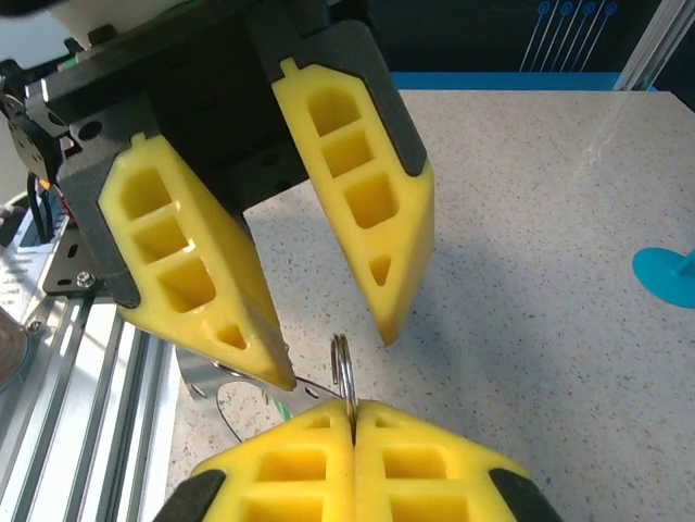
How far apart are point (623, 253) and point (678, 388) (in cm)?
14.7

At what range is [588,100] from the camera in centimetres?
63.9

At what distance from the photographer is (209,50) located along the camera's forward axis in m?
0.11

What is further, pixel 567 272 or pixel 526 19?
pixel 526 19

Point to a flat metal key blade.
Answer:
[204,374]

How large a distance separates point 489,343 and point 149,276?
0.31 m

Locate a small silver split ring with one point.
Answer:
(343, 364)

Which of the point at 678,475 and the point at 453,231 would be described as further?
the point at 453,231

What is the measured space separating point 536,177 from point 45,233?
52.6cm

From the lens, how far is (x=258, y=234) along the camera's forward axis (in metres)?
0.42

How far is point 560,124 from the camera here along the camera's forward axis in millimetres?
587

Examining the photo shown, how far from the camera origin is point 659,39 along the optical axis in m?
0.66

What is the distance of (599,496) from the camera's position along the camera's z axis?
11.18 inches

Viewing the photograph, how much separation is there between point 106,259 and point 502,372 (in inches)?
12.32

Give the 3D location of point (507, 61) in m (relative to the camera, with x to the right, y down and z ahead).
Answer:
(0.258, -0.332, 0.688)

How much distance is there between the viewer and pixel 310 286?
380 mm

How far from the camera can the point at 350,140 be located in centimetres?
9.7

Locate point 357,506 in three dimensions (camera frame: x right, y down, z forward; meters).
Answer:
(0.001, 0.032, 0.055)

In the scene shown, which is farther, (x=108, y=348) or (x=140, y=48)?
(x=108, y=348)
